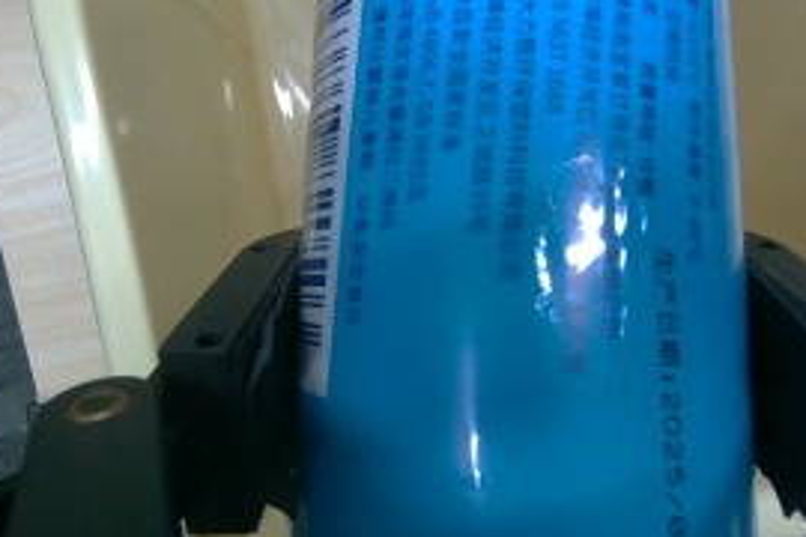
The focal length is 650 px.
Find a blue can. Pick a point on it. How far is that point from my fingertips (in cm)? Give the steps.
Where the fingertips would meet: pixel (503, 267), depth ≈ 11.2 cm
Blue can: pixel (526, 448), depth ≈ 6.5 cm
Forward = object depth - fingertip depth = 6.5 - 11.2 = -4.7 cm
Right of the fingertips ≈ -0.2 cm
Down from the fingertips ≈ 1.6 cm
Total distance = √(forward² + right² + down²) = √((-4.7)² + (-0.2)² + 1.6²) = 5.0 cm
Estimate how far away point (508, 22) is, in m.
0.072
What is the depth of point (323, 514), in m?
0.073
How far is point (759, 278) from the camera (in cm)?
8.3
